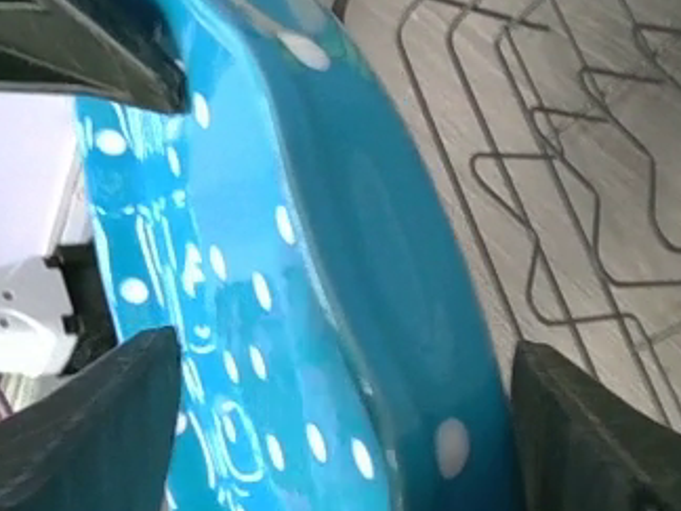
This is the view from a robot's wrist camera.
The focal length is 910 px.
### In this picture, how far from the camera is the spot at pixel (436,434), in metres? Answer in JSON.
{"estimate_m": 0.110}

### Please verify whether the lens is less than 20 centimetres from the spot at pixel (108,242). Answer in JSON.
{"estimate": false}

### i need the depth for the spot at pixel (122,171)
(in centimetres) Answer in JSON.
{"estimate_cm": 26.2}

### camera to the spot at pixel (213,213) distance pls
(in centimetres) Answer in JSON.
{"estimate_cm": 21.3}

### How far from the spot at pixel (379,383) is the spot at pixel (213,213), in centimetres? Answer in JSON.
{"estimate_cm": 11.3}

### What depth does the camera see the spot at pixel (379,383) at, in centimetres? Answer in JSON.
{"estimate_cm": 10.9}

